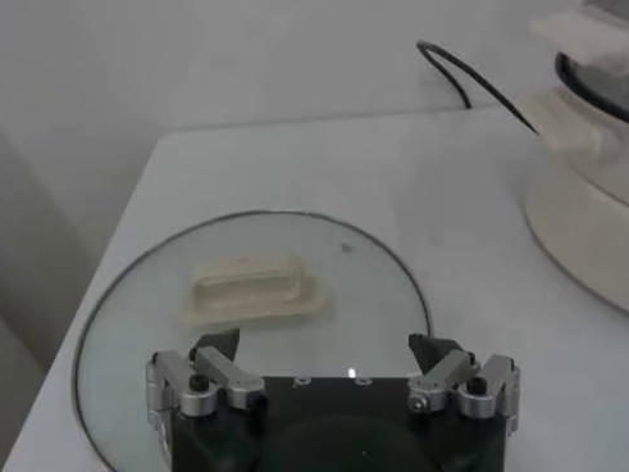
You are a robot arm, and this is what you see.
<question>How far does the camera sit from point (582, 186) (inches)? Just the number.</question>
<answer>13.2</answer>
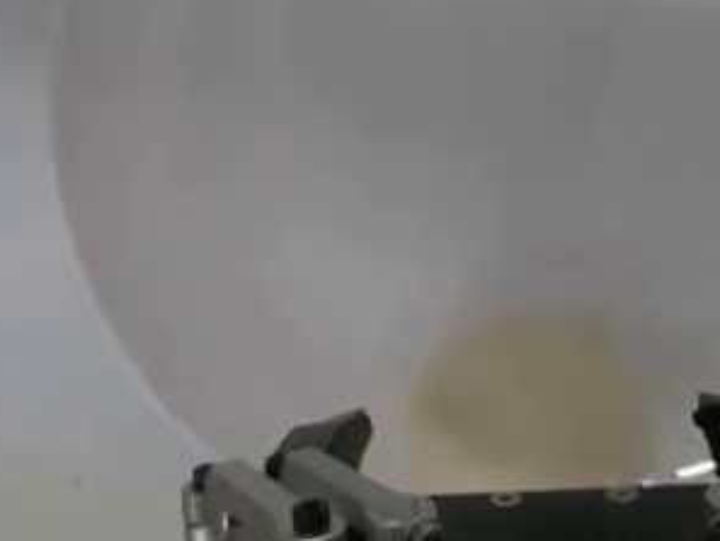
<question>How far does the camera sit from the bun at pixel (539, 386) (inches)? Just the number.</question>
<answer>11.2</answer>
